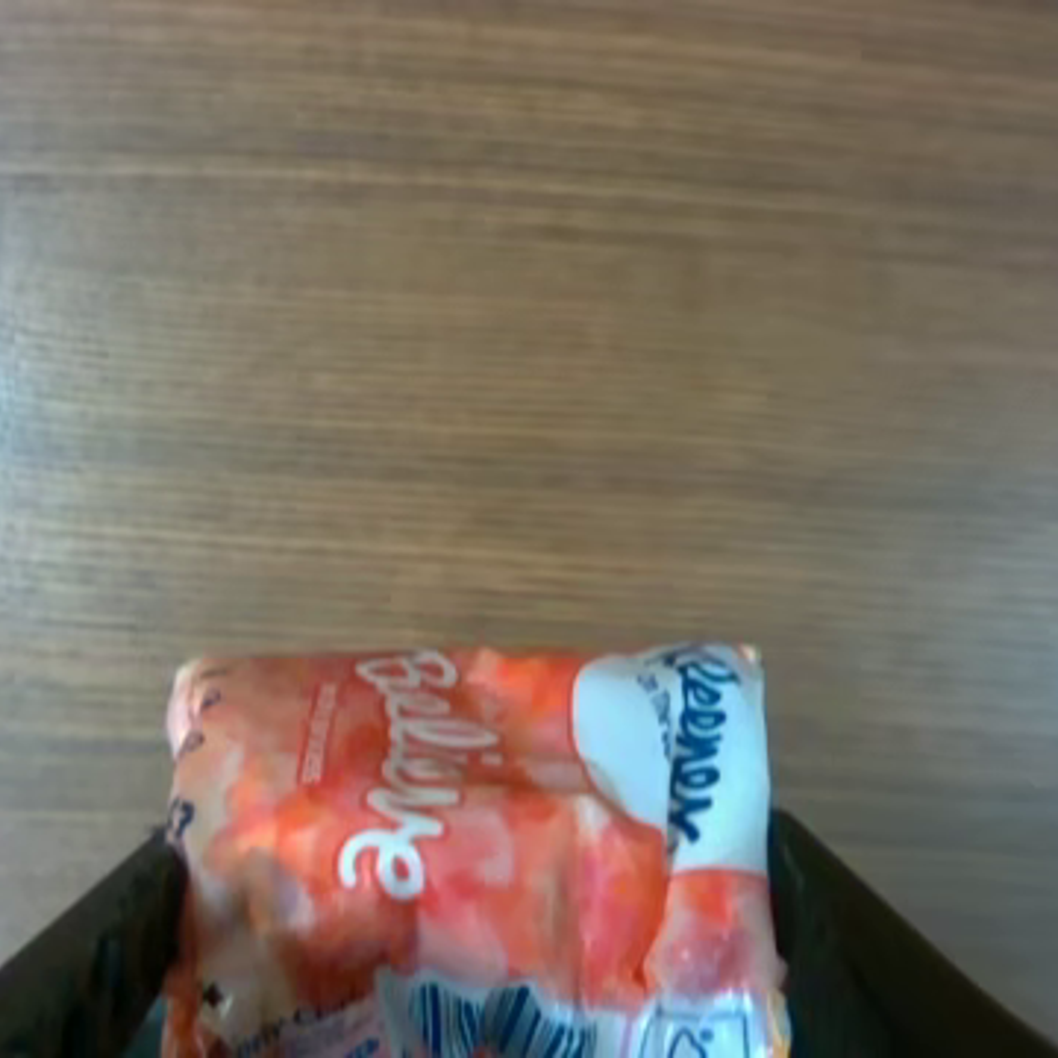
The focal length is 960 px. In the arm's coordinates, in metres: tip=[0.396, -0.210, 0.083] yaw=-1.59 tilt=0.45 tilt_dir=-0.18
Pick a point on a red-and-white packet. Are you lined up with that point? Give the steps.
Red-and-white packet: pixel (468, 818)
Going straight down, the gripper lands at: (478, 868)
Error right in the image ~ -0.002 m
Error up in the image ~ 0.010 m
Image right, in the arm's axes = (cos(yaw), sin(yaw)) = (cos(-1.59), sin(-1.59)) = (-0.019, -1.000)
Image up, in the arm's axes = (-sin(yaw), cos(yaw)) = (1.000, -0.019)
Move = error right * image right + error up * image up = -0.002 * (-0.019, -1.000) + 0.010 * (1.000, -0.019) = (0.010, 0.002) m
Target = tip + move = (0.396, -0.210) + (0.010, 0.002) = (0.406, -0.208) m
Length of the move = sqrt(0.010**2 + 0.002**2) = 0.010 m
Lined up (within 0.02 m)? 0.010 < 0.02, so yes
